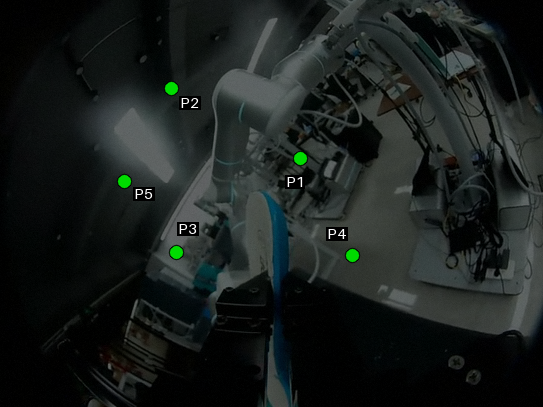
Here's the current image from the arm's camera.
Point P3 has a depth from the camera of 4.65 metres.
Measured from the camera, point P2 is 2.18 metres away.
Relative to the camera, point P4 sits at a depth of 1.42 metres.
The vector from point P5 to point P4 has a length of 3.84 metres.
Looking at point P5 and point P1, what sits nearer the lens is point P1.
